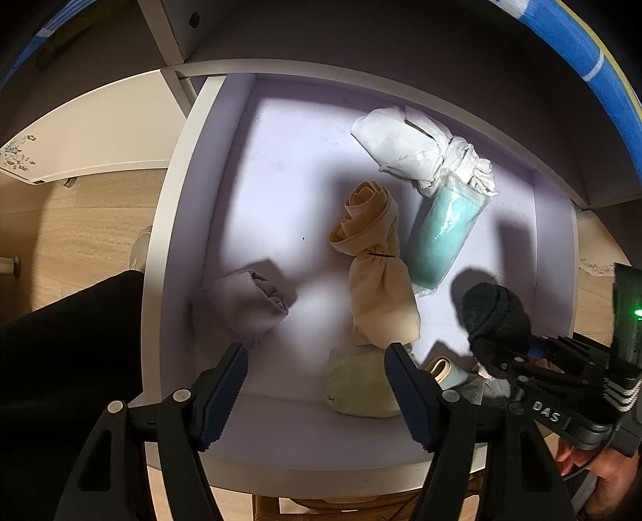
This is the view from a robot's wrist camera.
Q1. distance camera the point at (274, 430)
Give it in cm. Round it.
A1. 17

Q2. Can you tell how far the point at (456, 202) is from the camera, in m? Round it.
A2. 0.18

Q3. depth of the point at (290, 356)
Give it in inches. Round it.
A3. 9

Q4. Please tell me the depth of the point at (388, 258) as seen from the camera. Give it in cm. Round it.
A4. 20

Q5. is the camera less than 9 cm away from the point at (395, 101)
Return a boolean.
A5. false

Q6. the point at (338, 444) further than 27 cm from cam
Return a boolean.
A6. false

